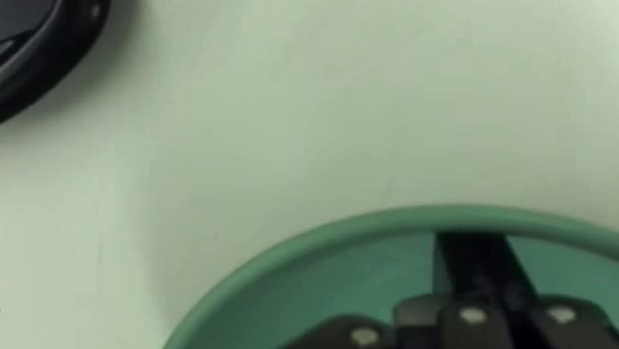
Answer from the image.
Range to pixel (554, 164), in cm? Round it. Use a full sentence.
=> Seen from the camera, pixel (554, 164) lies at a depth of 23 cm.
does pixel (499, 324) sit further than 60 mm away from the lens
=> Yes
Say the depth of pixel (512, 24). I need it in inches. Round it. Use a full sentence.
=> The z-distance from the camera to pixel (512, 24) is 9 in.
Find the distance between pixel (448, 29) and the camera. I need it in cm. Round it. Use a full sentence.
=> The camera is separated from pixel (448, 29) by 22 cm.
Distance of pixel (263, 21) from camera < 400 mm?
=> Yes
